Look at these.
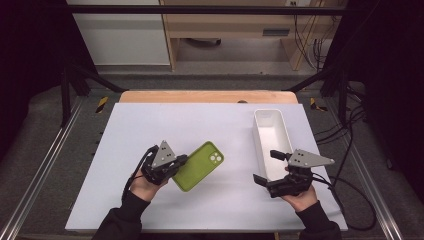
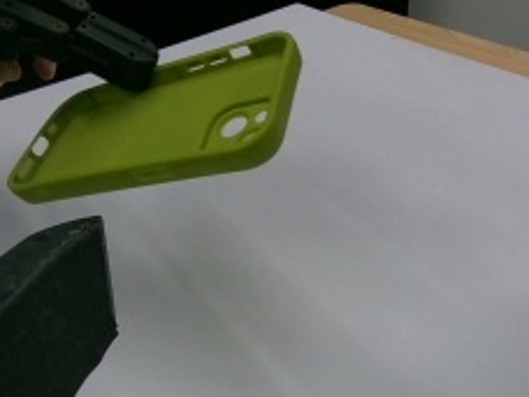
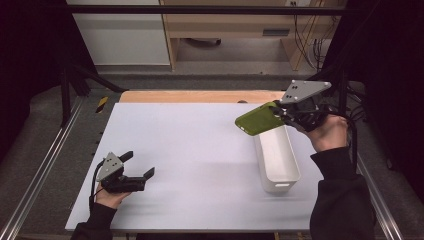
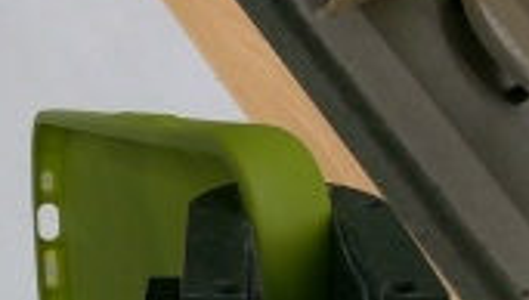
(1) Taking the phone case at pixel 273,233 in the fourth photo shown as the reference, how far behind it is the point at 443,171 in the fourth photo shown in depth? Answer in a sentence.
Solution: The point at 443,171 in the fourth photo shown sits 1.570 metres further back.
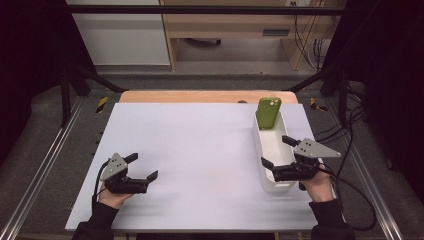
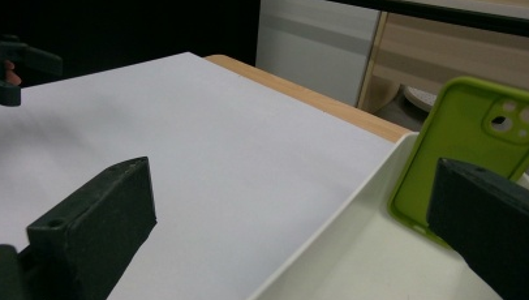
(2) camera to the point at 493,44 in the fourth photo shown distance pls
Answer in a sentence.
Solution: Its depth is about 1.917 metres.
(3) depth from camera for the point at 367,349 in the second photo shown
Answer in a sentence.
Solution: I'd say 0.251 metres.
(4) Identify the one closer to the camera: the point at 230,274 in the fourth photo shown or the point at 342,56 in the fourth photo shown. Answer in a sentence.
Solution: Pretty sure it's the point at 230,274 in the fourth photo shown.
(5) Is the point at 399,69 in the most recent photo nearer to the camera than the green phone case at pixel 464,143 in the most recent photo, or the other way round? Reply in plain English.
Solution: The green phone case at pixel 464,143 in the most recent photo, by the look of it.
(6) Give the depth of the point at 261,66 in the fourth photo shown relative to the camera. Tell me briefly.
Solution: Close to 0.591 metres.
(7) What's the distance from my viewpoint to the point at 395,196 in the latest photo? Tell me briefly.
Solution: Roughly 0.291 metres from the viewpoint.
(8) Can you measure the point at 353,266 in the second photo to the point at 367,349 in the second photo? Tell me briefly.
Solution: Around 0.060 metres.
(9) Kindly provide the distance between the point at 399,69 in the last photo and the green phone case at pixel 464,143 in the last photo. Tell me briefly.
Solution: Roughly 1.308 metres in a straight line.
